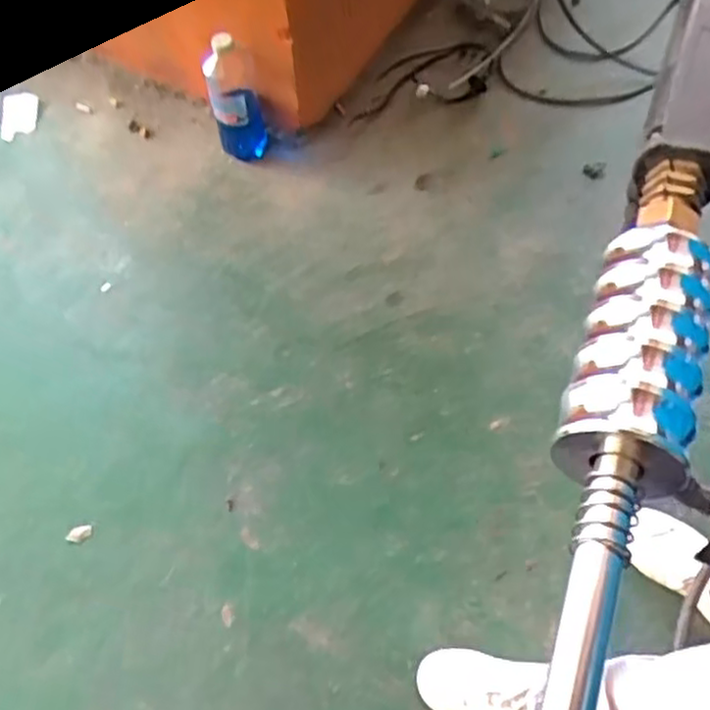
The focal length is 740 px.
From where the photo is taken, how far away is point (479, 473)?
1305 mm

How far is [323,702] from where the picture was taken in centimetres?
113.6

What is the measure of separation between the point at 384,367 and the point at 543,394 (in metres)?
0.32

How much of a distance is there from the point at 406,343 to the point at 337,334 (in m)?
0.13

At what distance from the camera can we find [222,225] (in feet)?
4.68

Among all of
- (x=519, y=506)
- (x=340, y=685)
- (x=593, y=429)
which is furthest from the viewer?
(x=519, y=506)

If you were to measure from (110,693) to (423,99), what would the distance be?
1214mm

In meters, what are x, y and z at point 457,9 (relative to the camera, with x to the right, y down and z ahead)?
(0.223, -0.751, 1.607)

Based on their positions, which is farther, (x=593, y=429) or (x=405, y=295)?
(x=405, y=295)

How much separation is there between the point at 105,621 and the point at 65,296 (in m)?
0.65

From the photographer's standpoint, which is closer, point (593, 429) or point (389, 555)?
point (593, 429)

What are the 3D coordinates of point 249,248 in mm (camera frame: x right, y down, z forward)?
(-203, -205, 1425)

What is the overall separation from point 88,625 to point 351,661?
40.9cm

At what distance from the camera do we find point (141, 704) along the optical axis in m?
1.11

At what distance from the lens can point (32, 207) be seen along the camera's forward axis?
1.38 meters

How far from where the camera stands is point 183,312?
4.883ft

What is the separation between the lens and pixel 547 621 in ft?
3.92

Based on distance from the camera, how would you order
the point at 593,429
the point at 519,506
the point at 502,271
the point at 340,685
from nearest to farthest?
the point at 593,429
the point at 340,685
the point at 519,506
the point at 502,271

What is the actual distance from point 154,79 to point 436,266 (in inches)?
27.13

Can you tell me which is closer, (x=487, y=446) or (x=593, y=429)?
(x=593, y=429)

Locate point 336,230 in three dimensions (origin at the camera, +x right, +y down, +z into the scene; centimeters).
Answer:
(-3.6, -24.3, 145.1)

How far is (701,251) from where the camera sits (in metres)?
0.29

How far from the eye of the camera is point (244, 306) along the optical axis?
4.478ft
